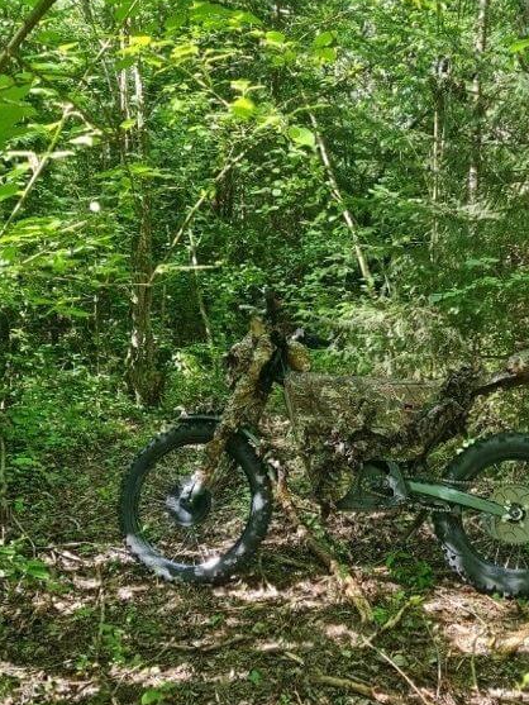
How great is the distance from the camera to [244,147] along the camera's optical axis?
20.7 ft

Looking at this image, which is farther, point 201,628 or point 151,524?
point 151,524

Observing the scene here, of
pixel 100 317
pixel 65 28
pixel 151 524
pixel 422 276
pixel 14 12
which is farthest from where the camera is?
pixel 100 317

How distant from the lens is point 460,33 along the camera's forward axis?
228 inches

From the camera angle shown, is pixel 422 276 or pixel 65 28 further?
pixel 65 28

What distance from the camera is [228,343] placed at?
26.1 ft

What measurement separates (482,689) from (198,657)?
1.14m

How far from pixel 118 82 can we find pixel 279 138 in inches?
57.4

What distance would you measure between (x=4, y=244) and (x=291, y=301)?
4.05 metres

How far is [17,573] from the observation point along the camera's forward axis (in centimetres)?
340

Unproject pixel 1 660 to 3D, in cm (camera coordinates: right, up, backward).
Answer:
(-102, -121, -293)

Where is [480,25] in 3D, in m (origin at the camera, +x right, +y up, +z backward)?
(1.68, 2.52, -5.68)

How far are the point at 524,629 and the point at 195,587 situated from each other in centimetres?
153

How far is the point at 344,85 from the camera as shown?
7.73 meters

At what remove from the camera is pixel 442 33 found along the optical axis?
5.43m

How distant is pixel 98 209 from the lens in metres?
4.30

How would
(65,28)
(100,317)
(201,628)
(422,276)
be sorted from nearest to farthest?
(201,628)
(422,276)
(65,28)
(100,317)

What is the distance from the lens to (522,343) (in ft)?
14.1

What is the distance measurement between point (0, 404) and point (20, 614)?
2102 millimetres

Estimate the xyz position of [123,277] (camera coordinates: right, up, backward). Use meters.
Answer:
(-1.17, 0.62, -6.41)

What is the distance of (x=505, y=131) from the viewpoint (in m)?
5.19

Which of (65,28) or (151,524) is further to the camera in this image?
(65,28)

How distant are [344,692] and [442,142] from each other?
4.01m
